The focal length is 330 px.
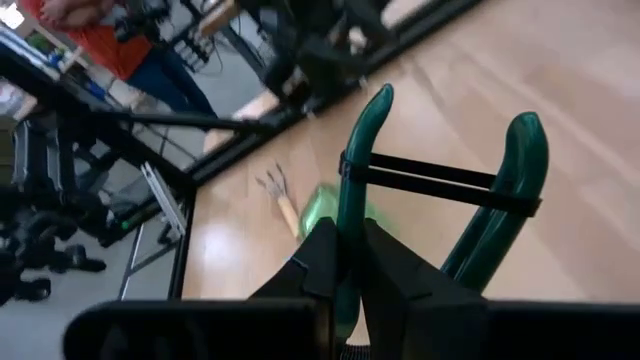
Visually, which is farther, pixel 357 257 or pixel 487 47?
pixel 487 47

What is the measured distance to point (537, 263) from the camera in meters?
0.274

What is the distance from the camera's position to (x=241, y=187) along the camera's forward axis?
59.3cm

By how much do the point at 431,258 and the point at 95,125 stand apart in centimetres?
56.6

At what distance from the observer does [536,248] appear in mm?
281

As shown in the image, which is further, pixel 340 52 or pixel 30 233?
pixel 30 233

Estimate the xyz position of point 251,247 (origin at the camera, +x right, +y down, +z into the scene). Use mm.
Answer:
(-100, 102, 485)

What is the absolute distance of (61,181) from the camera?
68.0 centimetres

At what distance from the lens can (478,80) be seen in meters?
0.426

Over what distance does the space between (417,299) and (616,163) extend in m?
0.333

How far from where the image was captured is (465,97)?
421 mm

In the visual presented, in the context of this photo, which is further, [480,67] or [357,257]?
[480,67]

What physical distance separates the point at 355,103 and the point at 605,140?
33.4cm

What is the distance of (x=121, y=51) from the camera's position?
5.556 feet

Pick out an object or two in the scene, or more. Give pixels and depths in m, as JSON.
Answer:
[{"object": "shears", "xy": [518, 168], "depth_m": 0.095}]

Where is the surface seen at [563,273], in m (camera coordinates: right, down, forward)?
(0.199, 0.077, 0.260)

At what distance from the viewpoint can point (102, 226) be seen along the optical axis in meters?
0.726

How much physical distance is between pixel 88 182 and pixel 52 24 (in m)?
1.335
